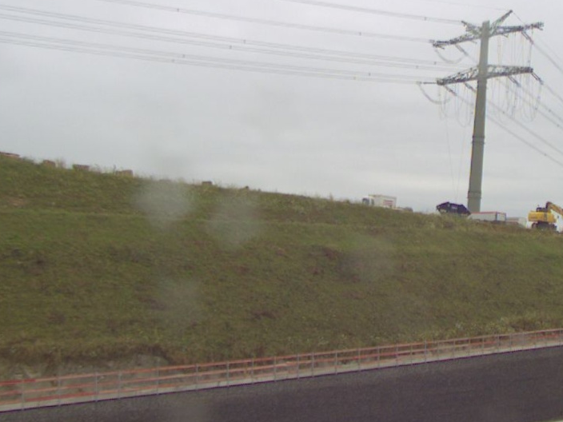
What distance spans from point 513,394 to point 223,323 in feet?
80.0

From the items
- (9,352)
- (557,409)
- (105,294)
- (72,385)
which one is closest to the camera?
(72,385)

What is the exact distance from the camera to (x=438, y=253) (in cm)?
7440

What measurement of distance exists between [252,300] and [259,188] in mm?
22308

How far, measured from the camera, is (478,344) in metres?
62.9

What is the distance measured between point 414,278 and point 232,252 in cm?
1725

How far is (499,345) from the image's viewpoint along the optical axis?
60.4 m

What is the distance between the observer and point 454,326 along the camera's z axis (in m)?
63.1

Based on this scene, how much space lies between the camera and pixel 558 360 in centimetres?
6513

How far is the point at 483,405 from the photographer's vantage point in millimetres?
58407

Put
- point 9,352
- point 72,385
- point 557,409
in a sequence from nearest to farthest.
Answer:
point 72,385
point 9,352
point 557,409

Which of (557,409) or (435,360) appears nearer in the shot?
(435,360)

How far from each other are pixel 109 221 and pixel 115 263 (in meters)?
5.10

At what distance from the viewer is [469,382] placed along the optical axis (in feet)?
190

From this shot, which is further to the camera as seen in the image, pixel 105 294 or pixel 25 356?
pixel 105 294

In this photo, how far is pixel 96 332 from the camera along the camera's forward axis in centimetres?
4772

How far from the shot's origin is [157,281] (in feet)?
179

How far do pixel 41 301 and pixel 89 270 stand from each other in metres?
4.92

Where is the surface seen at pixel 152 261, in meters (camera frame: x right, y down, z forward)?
(-8.90, 3.45, 56.30)

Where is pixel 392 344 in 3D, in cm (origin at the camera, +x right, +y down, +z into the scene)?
(769, 885, 5371)

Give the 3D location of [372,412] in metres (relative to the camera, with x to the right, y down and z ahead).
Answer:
(6.14, 12.94, 51.99)

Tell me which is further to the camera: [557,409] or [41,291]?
[557,409]

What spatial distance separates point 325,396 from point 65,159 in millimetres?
32579
